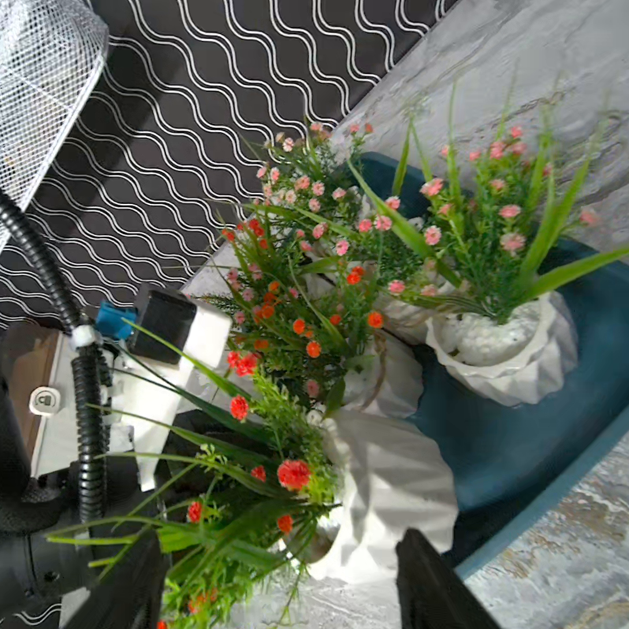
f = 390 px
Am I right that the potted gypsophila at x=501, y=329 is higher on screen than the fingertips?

Yes.

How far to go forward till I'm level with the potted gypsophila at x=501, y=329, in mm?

189 millimetres ahead.

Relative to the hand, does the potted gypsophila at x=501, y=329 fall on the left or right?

Should be right.

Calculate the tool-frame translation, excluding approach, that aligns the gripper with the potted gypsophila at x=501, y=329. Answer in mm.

It's 155 millimetres right and 34 millimetres down in the gripper's frame.

